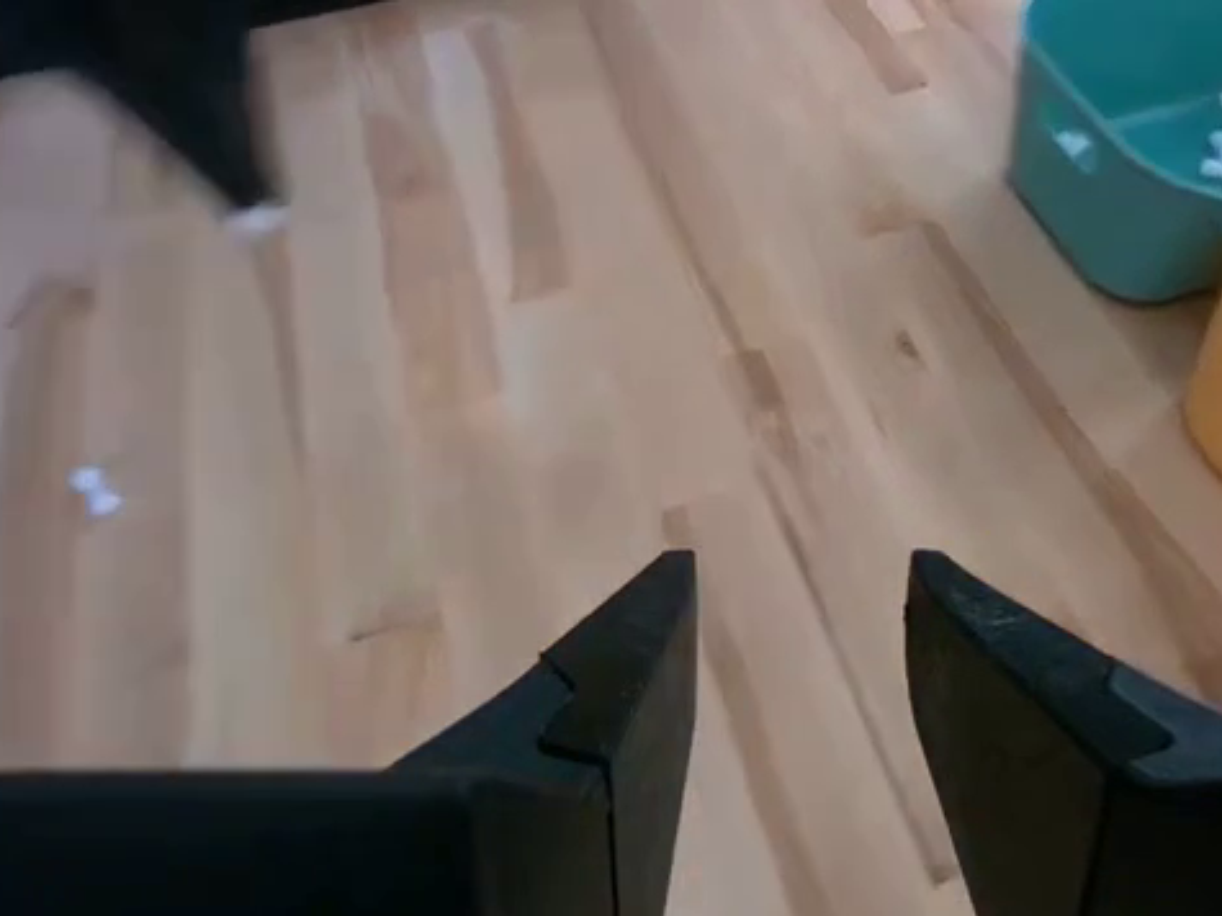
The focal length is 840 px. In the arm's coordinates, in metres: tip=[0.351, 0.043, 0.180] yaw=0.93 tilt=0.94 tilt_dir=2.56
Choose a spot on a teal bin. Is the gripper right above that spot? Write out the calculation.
Teal bin: at (1135, 63)
Spot straight below the gripper: (813, 843)
Offset right in the image ≈ 0.178 m
Offset up in the image ≈ 0.352 m
Image right, in the arm's axes = (cos(yaw), sin(yaw)) = (cos(0.93), sin(0.93)) = (0.598, 0.802)
Image up, in the arm's axes = (-sin(yaw), cos(yaw)) = (-0.802, 0.598)
Move = offset right · image right + offset up · image up = 0.178 · (0.598, 0.802) + 0.352 · (-0.802, 0.598) = (-0.176, 0.353) m
Target = tip + move = (0.351, 0.043) + (-0.176, 0.353) = (0.175, 0.396) m
Distance to move = √((-0.176)² + 0.353²) = 0.394 m
Lined up (within 0.02 m)? 0.394 ≥ 0.02, so no
